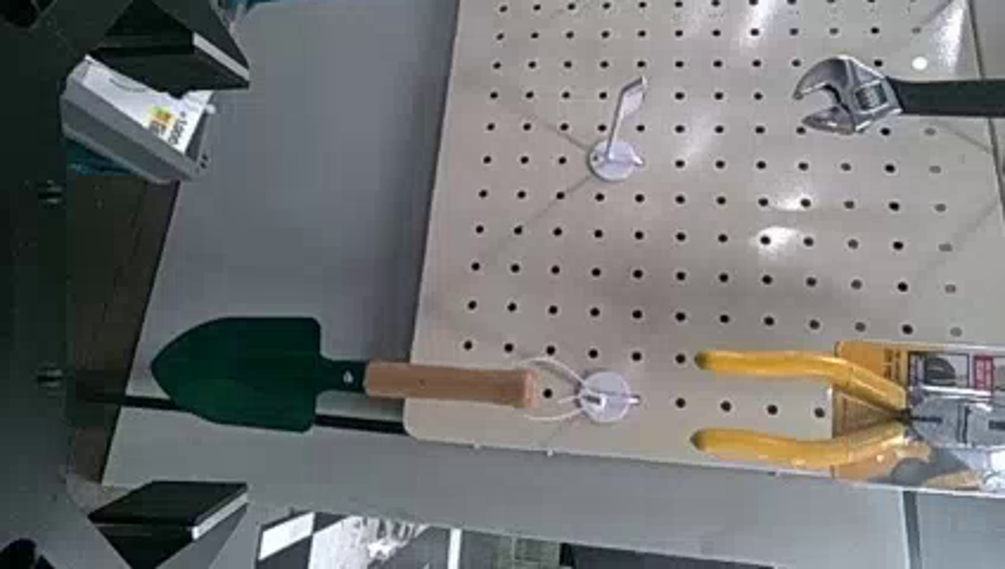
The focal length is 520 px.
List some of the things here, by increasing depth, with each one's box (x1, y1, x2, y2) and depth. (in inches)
yellow handled pliers: [692, 351, 910, 469]; 9.6 in
green garden trowel: [152, 318, 536, 431]; 10.8 in
adjustable wrench: [794, 57, 1005, 135]; 11.0 in
beige pegboard: [405, 0, 1005, 462]; 14.8 in
white adhesive hook: [588, 76, 647, 183]; 15.0 in

